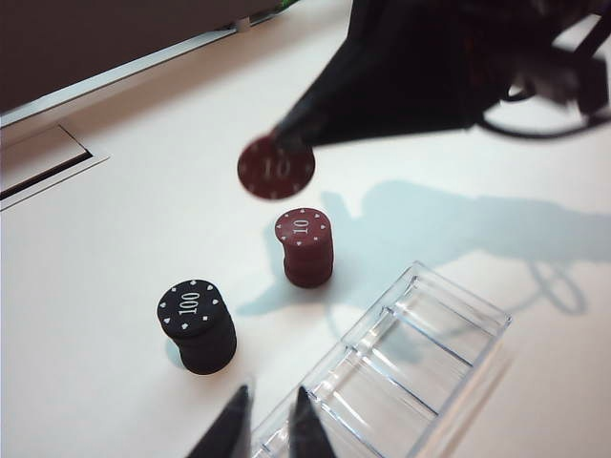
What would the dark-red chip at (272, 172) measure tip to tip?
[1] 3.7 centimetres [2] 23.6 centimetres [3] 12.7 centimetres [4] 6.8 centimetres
[1] 3.7 centimetres

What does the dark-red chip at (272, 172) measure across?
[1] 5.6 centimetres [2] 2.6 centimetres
[2] 2.6 centimetres

